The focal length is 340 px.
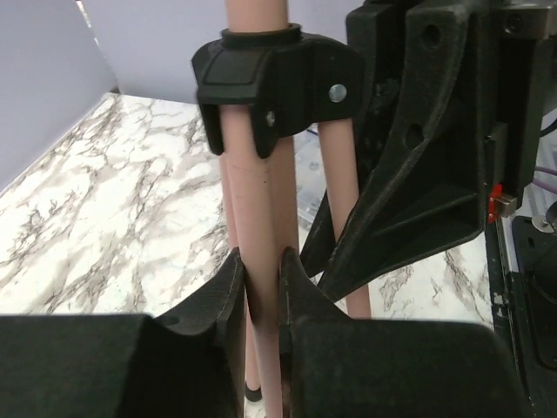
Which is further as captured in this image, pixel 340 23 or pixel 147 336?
pixel 340 23

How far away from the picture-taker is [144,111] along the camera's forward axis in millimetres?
663

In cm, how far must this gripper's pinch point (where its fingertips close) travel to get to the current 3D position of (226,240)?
31.6

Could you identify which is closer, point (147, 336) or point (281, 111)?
point (147, 336)

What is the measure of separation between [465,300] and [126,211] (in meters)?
0.46

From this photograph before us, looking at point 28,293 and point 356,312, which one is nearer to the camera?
point 356,312

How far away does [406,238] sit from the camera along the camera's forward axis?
0.16 metres

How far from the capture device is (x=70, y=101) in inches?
25.13

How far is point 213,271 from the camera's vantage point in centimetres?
42.8

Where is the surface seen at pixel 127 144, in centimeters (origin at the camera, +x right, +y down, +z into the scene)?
(-27.1, -12.2, 59.8)

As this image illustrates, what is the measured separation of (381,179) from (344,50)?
50 millimetres

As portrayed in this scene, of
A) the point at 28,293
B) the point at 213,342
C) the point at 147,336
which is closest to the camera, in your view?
the point at 147,336

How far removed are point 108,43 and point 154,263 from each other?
497 millimetres

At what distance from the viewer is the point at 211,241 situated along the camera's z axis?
0.46m

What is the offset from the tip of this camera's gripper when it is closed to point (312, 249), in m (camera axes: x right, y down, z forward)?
(0.021, -0.002, 0.013)

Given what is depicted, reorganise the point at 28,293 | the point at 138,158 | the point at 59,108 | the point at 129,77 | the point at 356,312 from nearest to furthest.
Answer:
the point at 356,312
the point at 28,293
the point at 138,158
the point at 59,108
the point at 129,77

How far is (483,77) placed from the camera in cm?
11.4

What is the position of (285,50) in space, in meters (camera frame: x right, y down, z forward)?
(0.001, -0.046, 0.096)

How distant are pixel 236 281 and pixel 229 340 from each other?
0.03 meters

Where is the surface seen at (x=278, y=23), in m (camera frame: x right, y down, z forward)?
(-0.001, -0.054, 0.097)

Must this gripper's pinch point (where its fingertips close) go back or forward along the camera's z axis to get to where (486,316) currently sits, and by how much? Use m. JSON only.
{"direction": "forward", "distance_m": 0.228}

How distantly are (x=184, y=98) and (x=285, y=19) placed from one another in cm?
67.7

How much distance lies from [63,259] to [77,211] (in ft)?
0.28

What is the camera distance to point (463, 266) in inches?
16.49

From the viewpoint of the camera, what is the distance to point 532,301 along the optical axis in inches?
14.90

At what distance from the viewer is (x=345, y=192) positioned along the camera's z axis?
5.37 inches

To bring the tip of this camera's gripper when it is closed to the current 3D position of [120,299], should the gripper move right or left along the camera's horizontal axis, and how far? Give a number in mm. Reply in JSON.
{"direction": "left", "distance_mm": 187}
